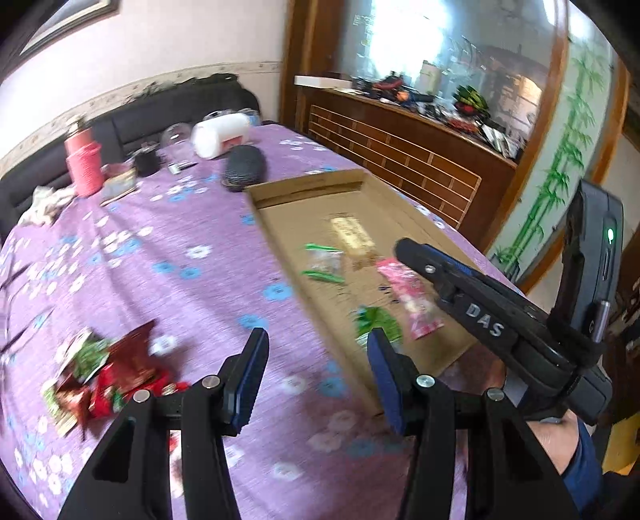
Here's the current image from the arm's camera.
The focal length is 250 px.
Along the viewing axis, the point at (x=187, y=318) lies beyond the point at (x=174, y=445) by 8.6 centimeters.
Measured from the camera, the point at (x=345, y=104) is 97.4 centimeters away.
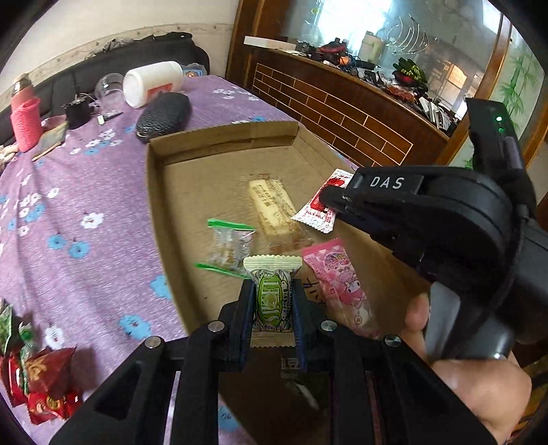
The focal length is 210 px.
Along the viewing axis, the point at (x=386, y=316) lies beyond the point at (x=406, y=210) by 9.6 centimeters.
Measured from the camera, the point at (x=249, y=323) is 8.9 centimeters away.
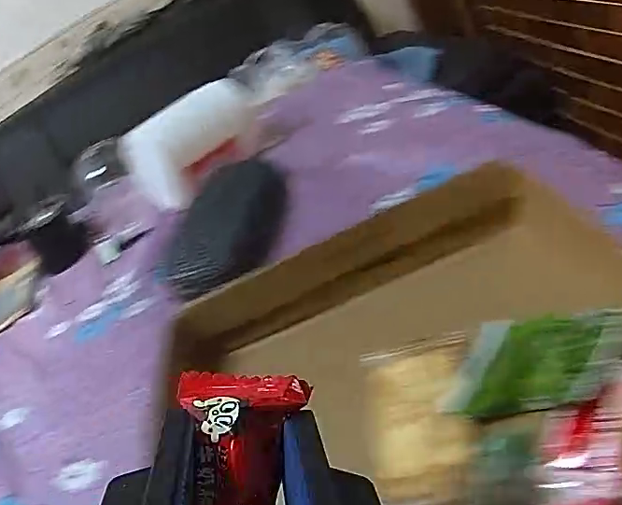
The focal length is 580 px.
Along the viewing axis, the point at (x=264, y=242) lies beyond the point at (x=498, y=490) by 22.1 centimeters.
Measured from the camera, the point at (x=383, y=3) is 172.2 centimeters away.
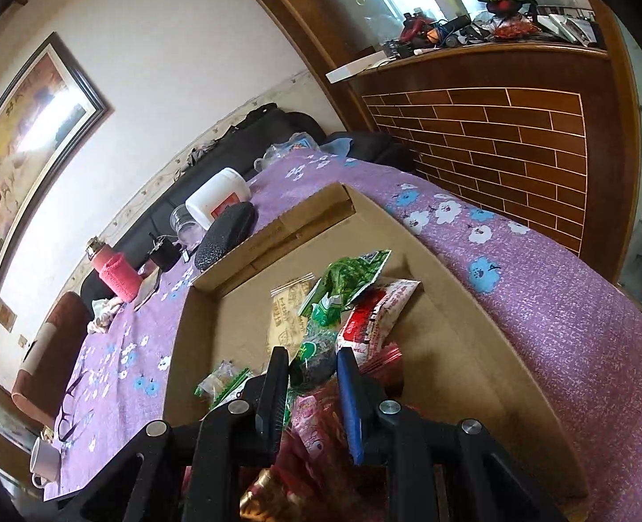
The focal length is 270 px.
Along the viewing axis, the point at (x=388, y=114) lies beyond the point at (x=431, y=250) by 83.5 centimeters.
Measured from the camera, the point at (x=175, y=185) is 139.9 centimeters away.
